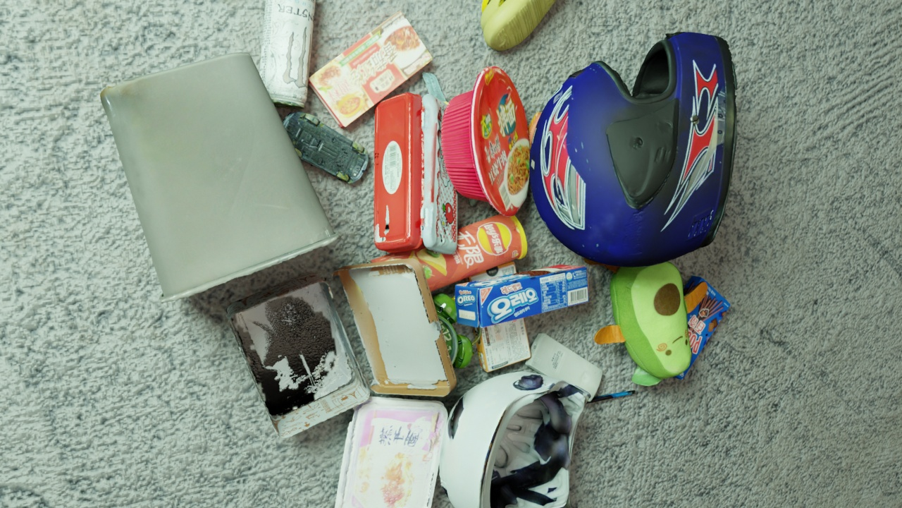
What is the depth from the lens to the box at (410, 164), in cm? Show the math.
Opposite edges: (415, 93), (413, 250)
Actual size across the line of sight ≈ 20.4 cm
Apparent size = √((415 − 413)² + (250 − 93)²) = 157 px
Focal length ≈ 650 px
Depth = focal length × actual size / apparent size = 650 × 20.4 / 157 = 84.5 cm
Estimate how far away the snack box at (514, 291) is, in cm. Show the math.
Opposite edges: (456, 307), (588, 282)
Actual size across the line of sight ≈ 18.9 cm
Apparent size = √((588 − 456)² + (307 − 282)²) = 134 px
Depth = focal length × actual size / apparent size = 650 × 18.9 / 134 = 91.7 cm
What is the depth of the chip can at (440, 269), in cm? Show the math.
Opposite edges: (382, 262), (511, 216)
Actual size across the line of sight ≈ 18.7 cm
Apparent size = √((511 − 382)² + (262 − 216)²) = 137 px
Depth = focal length × actual size / apparent size = 650 × 18.7 / 137 = 88.7 cm
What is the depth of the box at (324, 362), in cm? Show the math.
Opposite edges: (248, 368), (437, 319)
Actual size across the line of sight ≈ 24.7 cm
Apparent size = √((437 − 248)² + (368 − 319)²) = 195 px
Depth = focal length × actual size / apparent size = 650 × 24.7 / 195 = 82.3 cm
